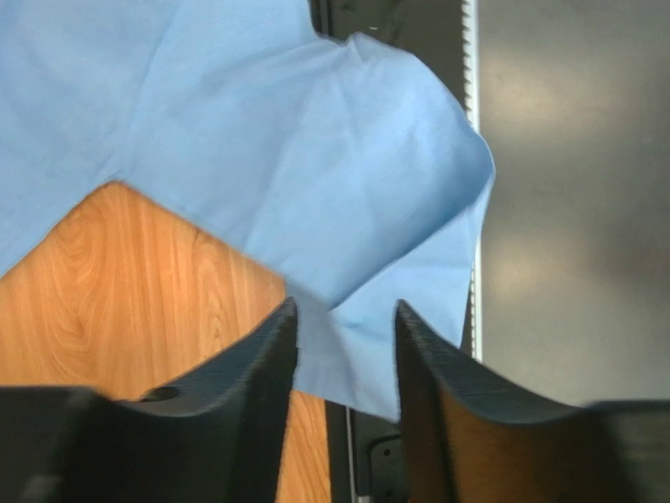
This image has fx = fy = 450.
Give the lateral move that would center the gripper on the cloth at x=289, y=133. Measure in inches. left 1.8in
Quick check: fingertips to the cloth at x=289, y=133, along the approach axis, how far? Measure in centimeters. about 21.0cm
